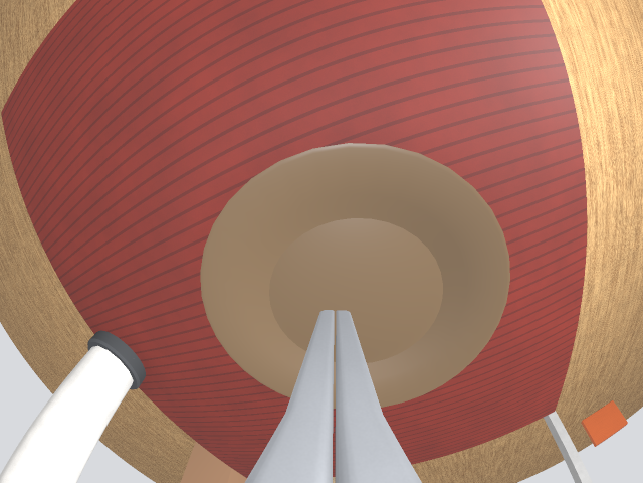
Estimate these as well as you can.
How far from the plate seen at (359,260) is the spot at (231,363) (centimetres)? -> 17.6 cm
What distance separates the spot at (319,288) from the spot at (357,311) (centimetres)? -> 3.6 cm
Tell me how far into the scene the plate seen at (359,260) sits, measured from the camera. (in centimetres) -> 20.4 cm
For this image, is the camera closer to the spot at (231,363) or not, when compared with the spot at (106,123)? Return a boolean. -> false
